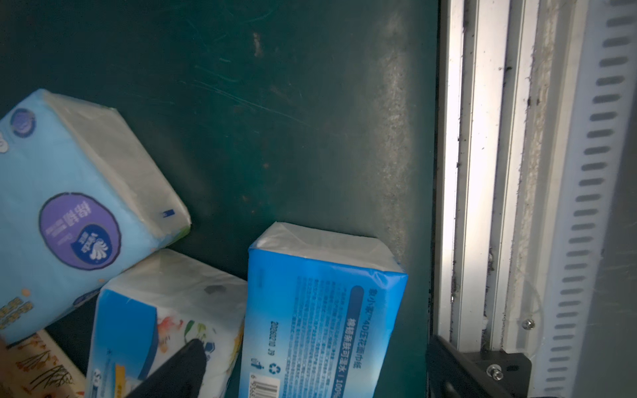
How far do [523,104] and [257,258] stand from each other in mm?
217

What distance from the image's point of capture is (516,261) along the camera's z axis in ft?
0.633

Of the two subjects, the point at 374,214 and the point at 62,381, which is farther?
the point at 62,381

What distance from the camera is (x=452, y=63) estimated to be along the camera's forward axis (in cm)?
16.1

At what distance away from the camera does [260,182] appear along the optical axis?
18.3 centimetres

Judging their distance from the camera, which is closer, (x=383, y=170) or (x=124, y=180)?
(x=124, y=180)

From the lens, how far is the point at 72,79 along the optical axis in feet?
0.554

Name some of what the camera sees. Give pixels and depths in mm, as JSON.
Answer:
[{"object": "floral pack", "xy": [166, 303], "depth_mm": 138}, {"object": "rail", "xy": [482, 172], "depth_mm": 178}, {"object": "pale blue pack", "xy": [69, 207], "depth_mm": 130}]

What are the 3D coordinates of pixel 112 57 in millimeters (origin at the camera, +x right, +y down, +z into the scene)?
(-150, -106, 165)

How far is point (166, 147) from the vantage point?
0.585ft

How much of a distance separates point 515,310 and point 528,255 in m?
0.050

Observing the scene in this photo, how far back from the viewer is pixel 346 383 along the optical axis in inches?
5.45

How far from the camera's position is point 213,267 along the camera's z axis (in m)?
0.194

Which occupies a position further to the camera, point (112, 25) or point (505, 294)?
point (505, 294)

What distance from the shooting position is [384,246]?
0.565 ft

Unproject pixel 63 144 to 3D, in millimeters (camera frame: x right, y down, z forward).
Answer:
(-141, -34, 124)

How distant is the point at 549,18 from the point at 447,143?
0.098 meters

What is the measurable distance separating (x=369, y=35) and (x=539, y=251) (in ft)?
0.710
